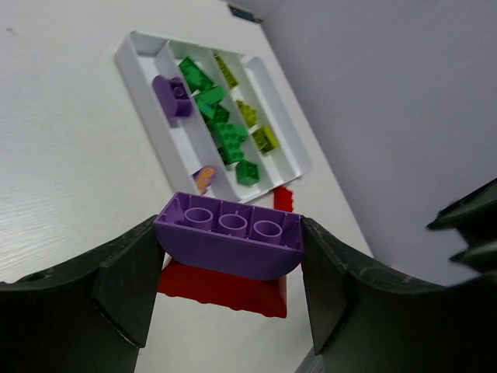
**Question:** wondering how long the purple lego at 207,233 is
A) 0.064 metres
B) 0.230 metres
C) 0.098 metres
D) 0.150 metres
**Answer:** A) 0.064 metres

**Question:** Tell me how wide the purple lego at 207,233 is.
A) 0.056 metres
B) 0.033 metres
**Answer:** B) 0.033 metres

